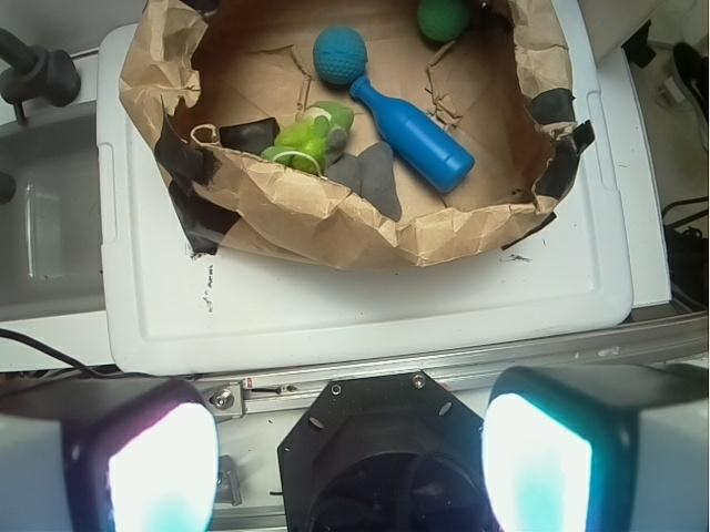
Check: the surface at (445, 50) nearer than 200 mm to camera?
No.
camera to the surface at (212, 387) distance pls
27.9 cm.
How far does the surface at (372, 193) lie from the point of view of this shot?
25.8 cm.
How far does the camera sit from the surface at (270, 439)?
27.9 cm.
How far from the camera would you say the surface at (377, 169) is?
26.1 cm.
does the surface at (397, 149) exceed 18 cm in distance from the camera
Yes.
